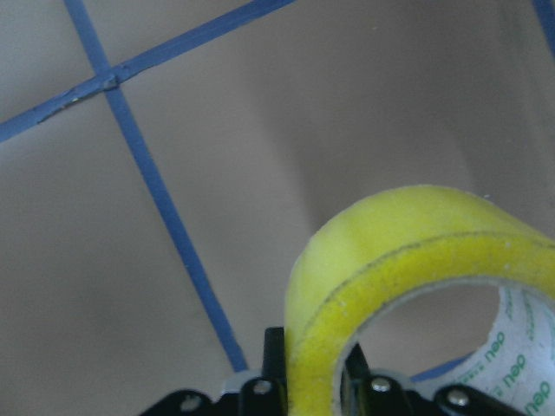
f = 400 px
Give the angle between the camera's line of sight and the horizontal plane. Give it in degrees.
83

